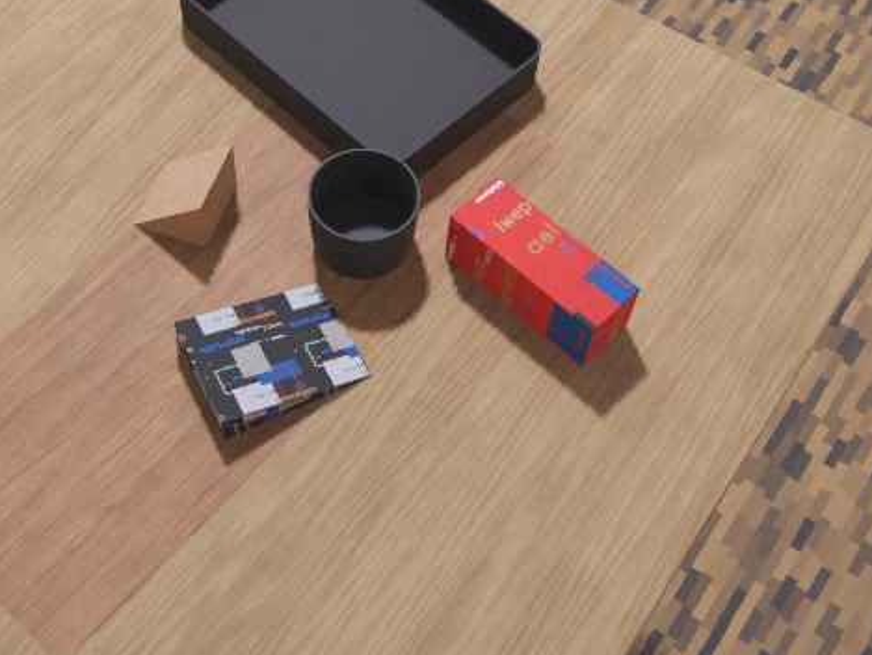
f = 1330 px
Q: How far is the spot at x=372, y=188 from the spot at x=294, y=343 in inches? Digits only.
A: 6.2
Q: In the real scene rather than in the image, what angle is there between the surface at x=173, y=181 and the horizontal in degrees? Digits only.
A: 41
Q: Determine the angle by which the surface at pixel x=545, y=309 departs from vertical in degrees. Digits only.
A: 0
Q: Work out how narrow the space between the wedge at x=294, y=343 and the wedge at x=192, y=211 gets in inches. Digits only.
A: 2.8
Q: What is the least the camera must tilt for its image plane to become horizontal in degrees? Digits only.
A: 30
